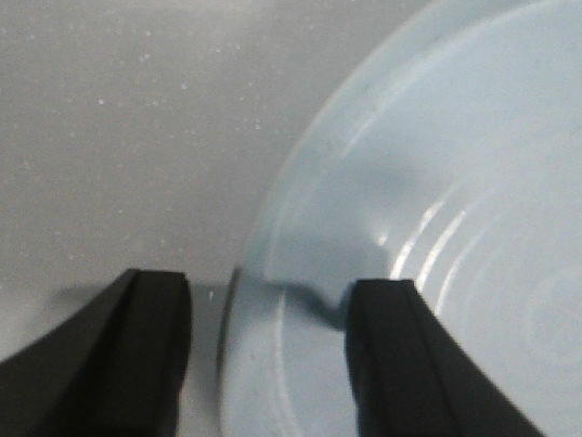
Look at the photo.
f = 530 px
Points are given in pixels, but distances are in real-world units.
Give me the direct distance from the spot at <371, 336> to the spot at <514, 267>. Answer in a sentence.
distance from the spot at <371, 336> to the spot at <514, 267> is roughly 5.3 centimeters
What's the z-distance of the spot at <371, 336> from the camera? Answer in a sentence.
The estimated depth of the spot at <371, 336> from the camera is 9.6 centimeters.
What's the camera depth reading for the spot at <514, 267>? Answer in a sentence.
The z-distance from the camera to the spot at <514, 267> is 13.0 centimeters.
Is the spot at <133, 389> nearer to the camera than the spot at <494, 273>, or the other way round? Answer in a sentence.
Of the spot at <494, 273> and the spot at <133, 389>, the camera is closer to the spot at <133, 389>.
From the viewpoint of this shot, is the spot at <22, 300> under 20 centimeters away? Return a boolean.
True
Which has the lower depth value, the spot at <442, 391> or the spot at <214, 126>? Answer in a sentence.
Comparing the spot at <442, 391> and the spot at <214, 126>, the smaller distance from the camera belongs to the spot at <442, 391>.
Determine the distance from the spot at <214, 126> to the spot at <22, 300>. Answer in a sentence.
Measured point to point, the spot at <214, 126> and the spot at <22, 300> are 5.8 centimeters apart.
